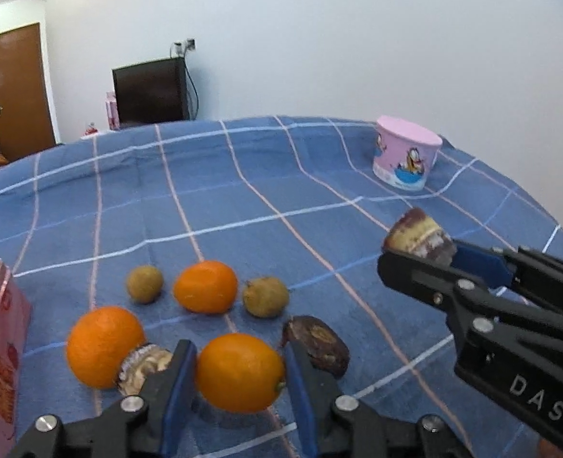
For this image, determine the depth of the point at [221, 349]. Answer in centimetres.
Roughly 10.7 cm.
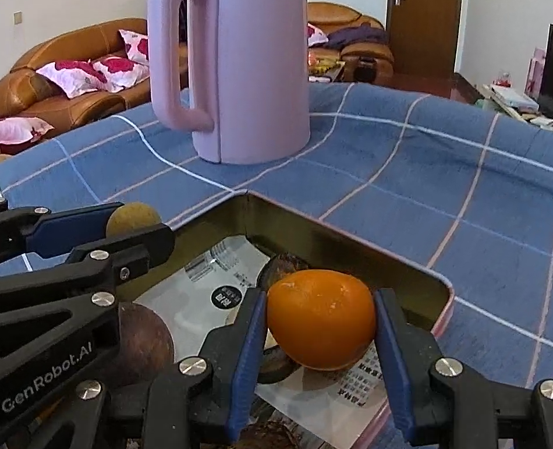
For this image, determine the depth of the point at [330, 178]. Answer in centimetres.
Roughly 32.8 cm.
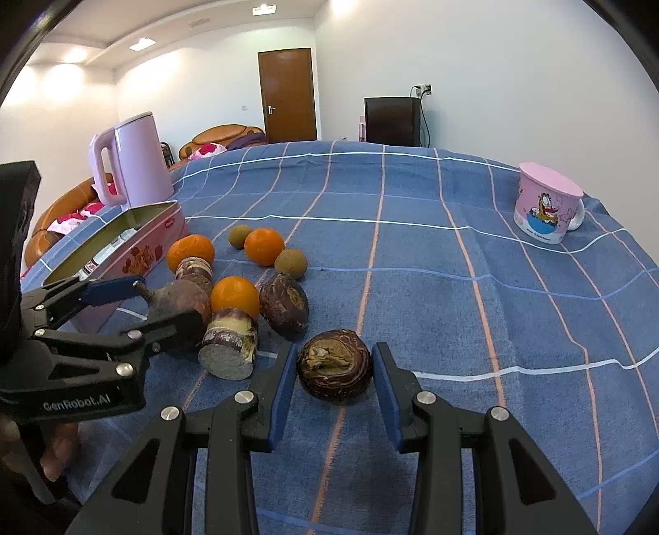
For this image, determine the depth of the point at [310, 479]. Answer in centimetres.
Roughly 9.0 cm.
